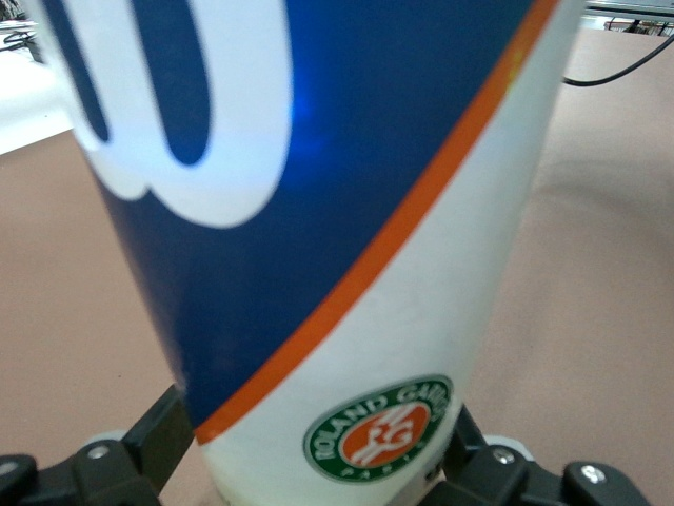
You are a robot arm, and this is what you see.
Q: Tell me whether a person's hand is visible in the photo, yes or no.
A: No, there is no person's hand in view.
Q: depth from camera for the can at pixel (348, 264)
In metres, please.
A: roughly 0.064 meters
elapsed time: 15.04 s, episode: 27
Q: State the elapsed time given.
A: 15.04 s
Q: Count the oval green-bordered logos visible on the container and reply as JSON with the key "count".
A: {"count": 1}
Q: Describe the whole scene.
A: A tapering container with a blue and white design and an orange stripe fills most of the close-up view, with black gripper parts at the bottom on either side of it. Behind it is a plain tan-pink surface, with a dark cable toward the upper right.
